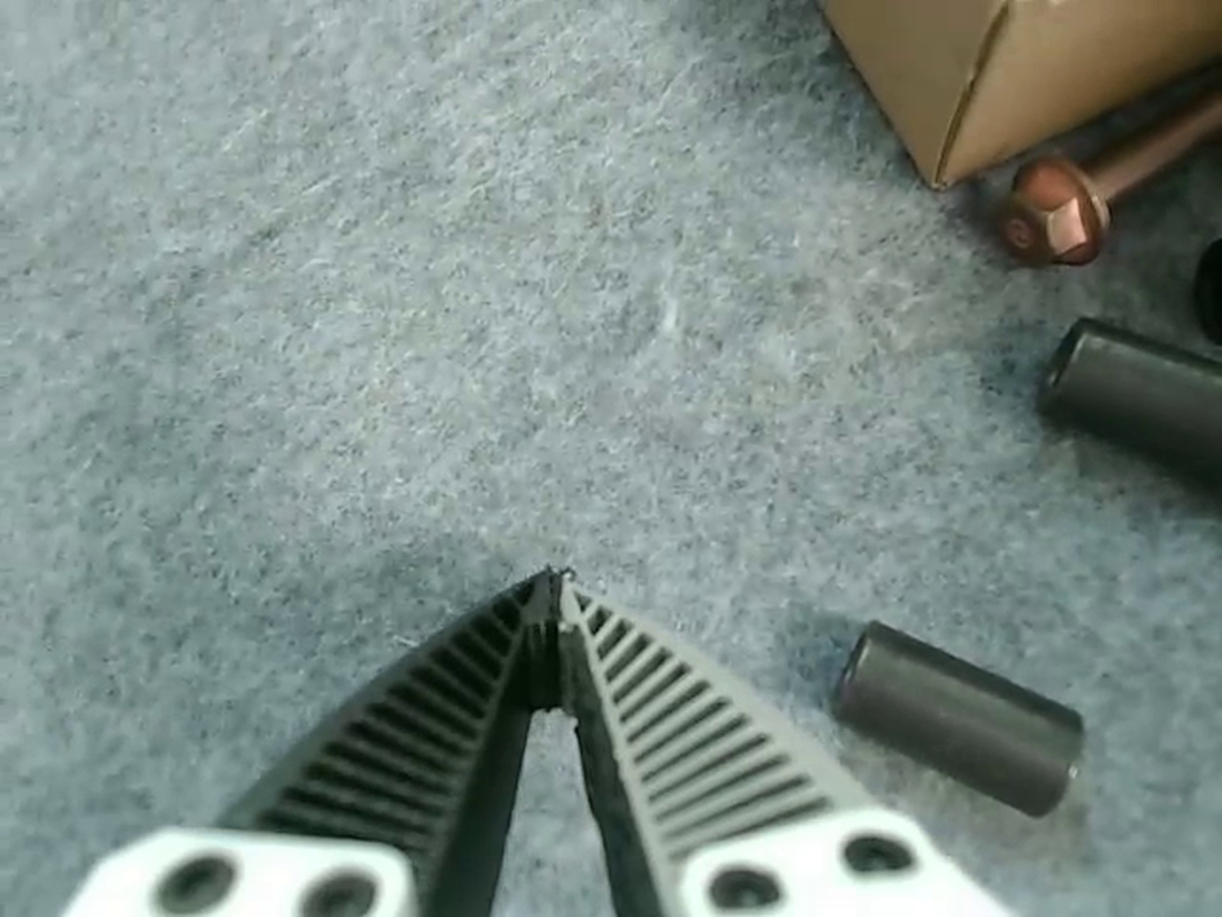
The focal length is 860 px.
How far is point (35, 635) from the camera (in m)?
0.181
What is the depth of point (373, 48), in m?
0.198
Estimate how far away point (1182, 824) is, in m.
0.137
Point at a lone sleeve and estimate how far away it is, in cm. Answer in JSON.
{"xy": [959, 719], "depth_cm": 13.2}
